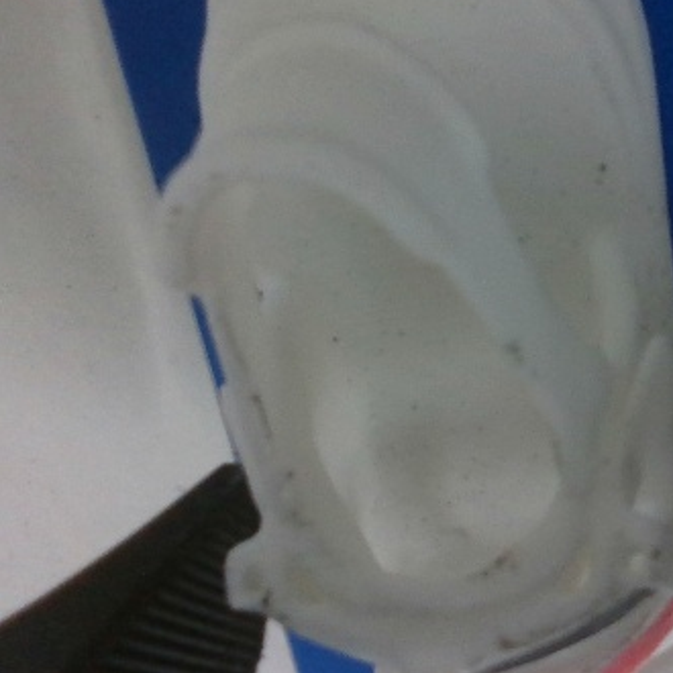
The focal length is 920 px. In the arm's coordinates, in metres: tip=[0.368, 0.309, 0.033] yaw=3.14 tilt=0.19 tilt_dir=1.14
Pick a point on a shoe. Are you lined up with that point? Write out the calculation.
Shoe: at (470, 288)
Going straight down, the gripper lands at: (530, 561)
Gap right in the image ≈ -0.008 m
Gap up in the image ≈ 0.035 m
Image right, in the arm's axes = (cos(yaw), sin(yaw)) = (cos(3.14), sin(3.14)) = (-1.000, 0.002)
Image up, in the arm's axes = (-sin(yaw), cos(yaw)) = (-0.002, -1.000)
Move = gap right × image right + gap up × image up = -0.008 × (-1.000, 0.002) + 0.035 × (-0.002, -1.000) = (0.008, -0.035) m
Goal = tip + move = (0.368, 0.309) + (0.008, -0.035) = (0.376, 0.274) m
Distance to move = √(0.008² + (-0.035)²) = 0.036 m
Lined up (within 0.02 m)? 0.036 ≥ 0.02, so no
